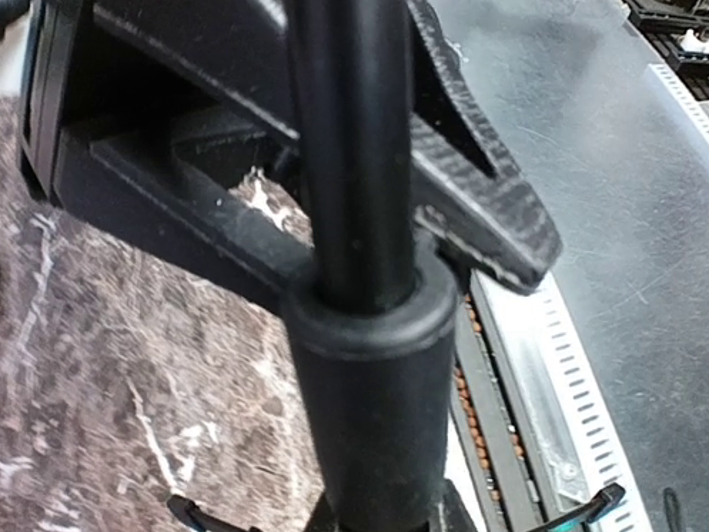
**Question:** Is the gap between the camera and the black stand pole located at (348, 111) smaller than 9 centimetres? Answer 'not visible' if you can't see it.
**Answer:** Yes.

